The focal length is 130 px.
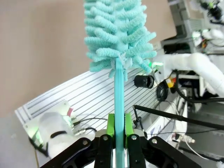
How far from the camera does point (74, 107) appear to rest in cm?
57.7

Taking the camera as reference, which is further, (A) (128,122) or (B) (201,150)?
(B) (201,150)

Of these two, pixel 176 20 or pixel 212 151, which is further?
pixel 176 20

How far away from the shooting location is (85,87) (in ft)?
1.996

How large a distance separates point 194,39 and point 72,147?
190.7 centimetres

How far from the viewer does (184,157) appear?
74 millimetres

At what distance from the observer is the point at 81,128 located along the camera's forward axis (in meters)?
0.584

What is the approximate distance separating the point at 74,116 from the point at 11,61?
1.246 feet

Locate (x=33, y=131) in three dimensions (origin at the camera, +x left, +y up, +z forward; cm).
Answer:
(34.5, -19.8, 45.3)

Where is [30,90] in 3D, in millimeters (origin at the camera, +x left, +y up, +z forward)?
(259, -15, 342)

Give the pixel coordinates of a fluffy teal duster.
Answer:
(119, 31)

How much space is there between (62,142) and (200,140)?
9.797 feet

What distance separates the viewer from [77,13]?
0.404 m

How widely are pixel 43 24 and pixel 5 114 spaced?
316mm

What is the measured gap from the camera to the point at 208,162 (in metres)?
1.615

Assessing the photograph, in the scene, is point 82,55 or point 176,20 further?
point 176,20

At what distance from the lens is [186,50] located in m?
1.971

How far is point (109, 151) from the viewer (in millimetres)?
90
